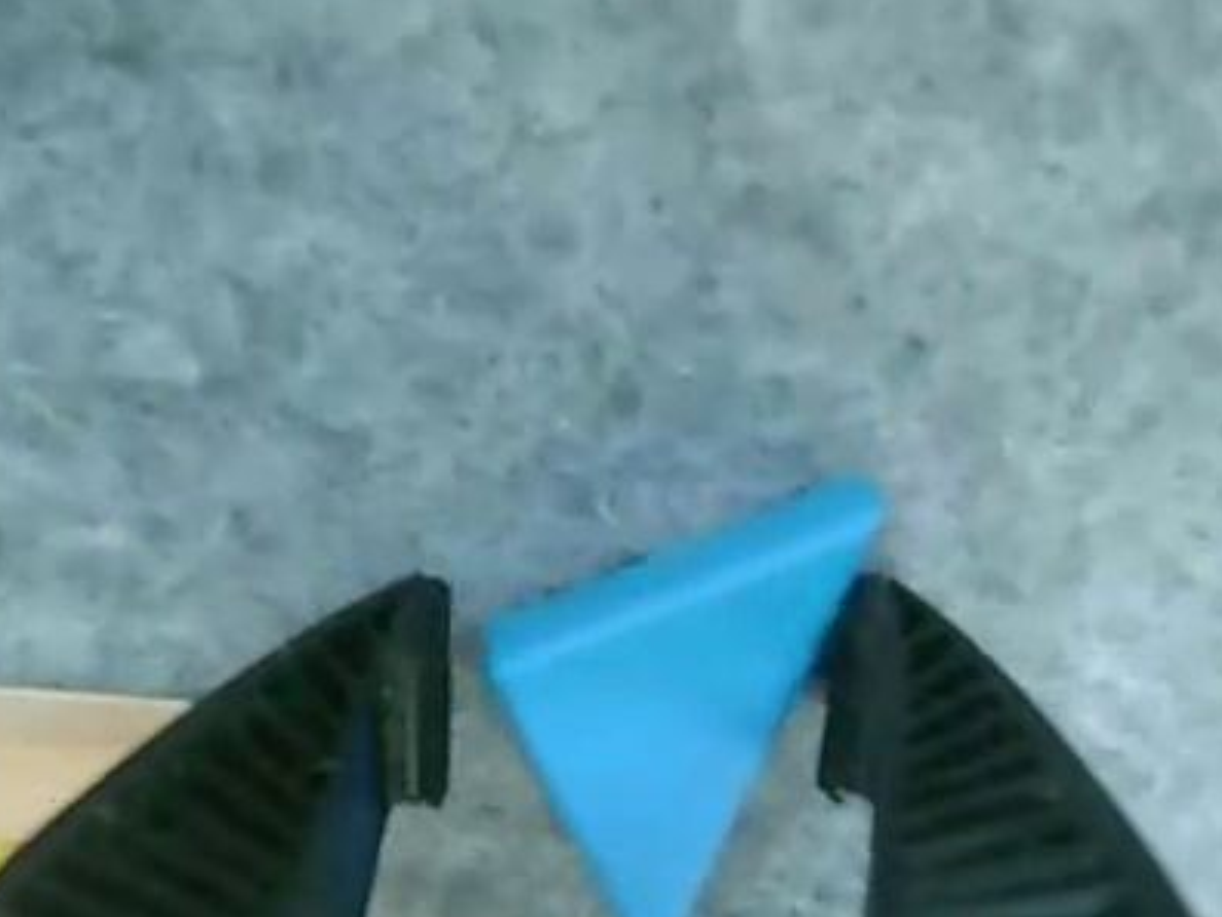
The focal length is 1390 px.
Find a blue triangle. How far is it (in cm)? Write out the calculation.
Pixel: (646, 683)
Opposite edges: (521, 612), (773, 735)
Apparent size = sqrt((773 - 521)^2 + (735 - 612)^2) = 280 px
Actual size: about 2.3 cm
Depth = focal length * actual size / apparent size = 1390 * 2.3 / 280 = 11.4 cm
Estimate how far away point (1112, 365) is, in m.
0.110
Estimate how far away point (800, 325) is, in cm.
11.1
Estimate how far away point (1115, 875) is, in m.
0.087
